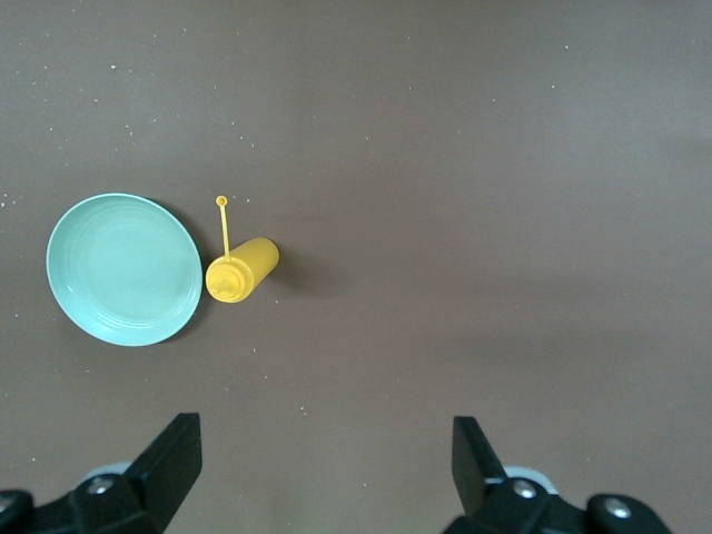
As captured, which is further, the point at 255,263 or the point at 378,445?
the point at 378,445

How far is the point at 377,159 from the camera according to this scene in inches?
21.11

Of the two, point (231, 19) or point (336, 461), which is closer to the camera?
point (231, 19)

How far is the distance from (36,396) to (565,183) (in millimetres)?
779

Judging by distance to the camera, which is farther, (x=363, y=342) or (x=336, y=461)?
(x=336, y=461)

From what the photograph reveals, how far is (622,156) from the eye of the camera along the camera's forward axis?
53.4 centimetres

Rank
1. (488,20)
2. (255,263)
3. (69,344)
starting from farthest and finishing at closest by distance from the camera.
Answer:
1. (69,344)
2. (488,20)
3. (255,263)

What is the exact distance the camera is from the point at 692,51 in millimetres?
510

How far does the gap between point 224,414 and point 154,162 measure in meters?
0.354

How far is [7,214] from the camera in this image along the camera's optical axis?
0.554 m

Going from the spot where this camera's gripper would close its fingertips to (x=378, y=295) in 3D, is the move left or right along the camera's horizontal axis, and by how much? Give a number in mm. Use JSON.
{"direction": "right", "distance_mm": 37}

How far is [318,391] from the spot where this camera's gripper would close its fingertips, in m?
0.452

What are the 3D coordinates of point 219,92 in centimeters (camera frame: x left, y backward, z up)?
(16.9, -52.1, 21.4)

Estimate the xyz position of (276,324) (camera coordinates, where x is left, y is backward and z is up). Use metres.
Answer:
(0.111, -0.580, -0.075)

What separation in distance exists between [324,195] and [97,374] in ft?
1.333

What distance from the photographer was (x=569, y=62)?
1.681ft

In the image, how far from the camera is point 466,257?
0.560 meters

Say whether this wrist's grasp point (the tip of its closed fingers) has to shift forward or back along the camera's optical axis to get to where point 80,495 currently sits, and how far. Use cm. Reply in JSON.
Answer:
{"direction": "back", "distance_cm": 6.2}

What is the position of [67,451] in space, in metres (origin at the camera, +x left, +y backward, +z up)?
(0.426, -0.623, -0.266)

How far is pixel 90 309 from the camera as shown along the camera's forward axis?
0.565 meters

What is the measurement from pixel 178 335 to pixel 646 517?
1.912ft

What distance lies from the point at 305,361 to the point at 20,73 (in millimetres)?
501

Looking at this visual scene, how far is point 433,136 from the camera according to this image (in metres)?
0.530

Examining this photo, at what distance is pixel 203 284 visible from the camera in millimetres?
570

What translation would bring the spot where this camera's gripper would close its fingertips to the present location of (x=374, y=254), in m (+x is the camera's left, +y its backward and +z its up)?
(-0.031, -0.396, 0.079)

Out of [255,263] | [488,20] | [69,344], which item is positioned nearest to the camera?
[255,263]

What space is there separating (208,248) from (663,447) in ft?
2.281
